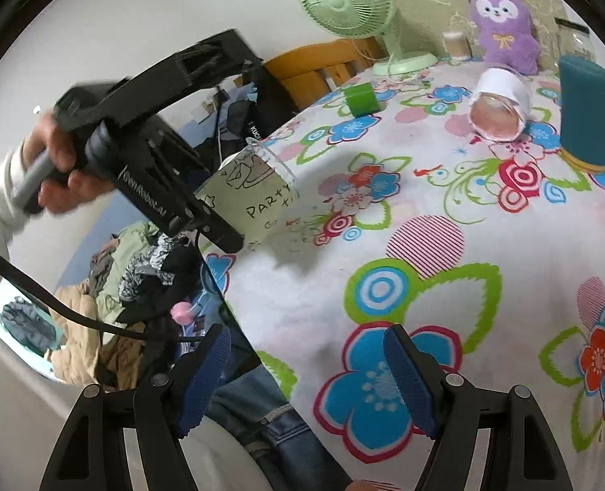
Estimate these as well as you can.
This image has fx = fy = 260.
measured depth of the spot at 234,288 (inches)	9.8
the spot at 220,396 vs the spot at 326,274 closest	spot at 326,274
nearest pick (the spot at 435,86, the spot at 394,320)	spot at 394,320
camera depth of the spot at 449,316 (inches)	5.2
